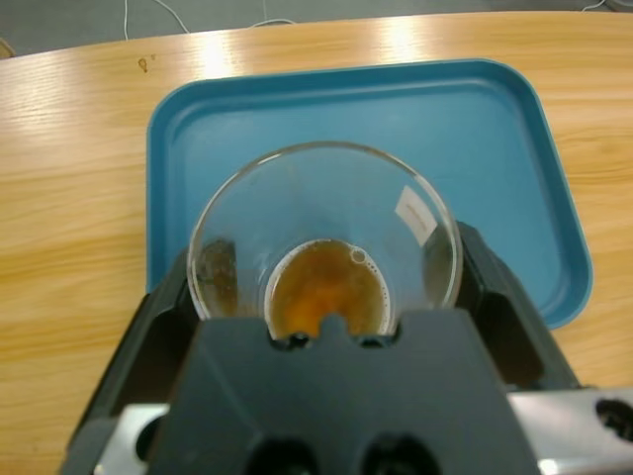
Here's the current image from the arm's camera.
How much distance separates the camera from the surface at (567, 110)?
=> It's 0.192m away.
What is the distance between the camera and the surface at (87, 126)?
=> Around 0.182m.
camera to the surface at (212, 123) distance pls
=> Roughly 0.183m.
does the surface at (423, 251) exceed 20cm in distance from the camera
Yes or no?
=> No
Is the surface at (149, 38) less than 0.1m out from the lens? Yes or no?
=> No
